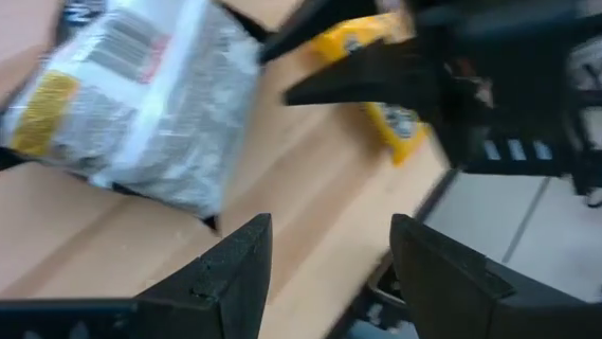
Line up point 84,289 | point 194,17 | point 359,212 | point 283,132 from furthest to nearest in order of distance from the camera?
point 359,212 > point 283,132 > point 84,289 > point 194,17

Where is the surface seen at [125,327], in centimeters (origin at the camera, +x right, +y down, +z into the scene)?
(-1.8, 1.7, 3.6)

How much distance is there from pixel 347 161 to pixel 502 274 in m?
0.224

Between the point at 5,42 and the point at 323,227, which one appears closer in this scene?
the point at 5,42

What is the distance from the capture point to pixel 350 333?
0.957 ft

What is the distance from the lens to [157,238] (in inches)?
8.09

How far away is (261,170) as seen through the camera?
244mm

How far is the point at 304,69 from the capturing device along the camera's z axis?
263mm

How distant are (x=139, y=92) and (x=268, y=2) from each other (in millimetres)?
138

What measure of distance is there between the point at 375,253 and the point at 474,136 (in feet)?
0.522

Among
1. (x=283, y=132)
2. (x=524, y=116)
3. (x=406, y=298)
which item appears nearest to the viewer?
(x=406, y=298)

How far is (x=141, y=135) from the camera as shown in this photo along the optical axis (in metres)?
0.147

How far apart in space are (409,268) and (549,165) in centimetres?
62.8

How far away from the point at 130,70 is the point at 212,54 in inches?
1.58

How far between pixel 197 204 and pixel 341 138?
14.5 centimetres

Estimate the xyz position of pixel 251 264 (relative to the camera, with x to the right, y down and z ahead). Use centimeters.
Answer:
(-1.1, 2.2, 7.8)

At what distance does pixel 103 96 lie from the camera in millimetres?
137

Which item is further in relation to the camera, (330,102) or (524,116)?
(330,102)

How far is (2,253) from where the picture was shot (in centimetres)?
16.6

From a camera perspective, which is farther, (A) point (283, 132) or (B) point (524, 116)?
(A) point (283, 132)

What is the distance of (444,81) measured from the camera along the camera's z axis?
0.164 m

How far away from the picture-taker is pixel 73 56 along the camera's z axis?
0.134 meters

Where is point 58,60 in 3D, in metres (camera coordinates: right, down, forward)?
(-0.095, -0.043, 0.133)
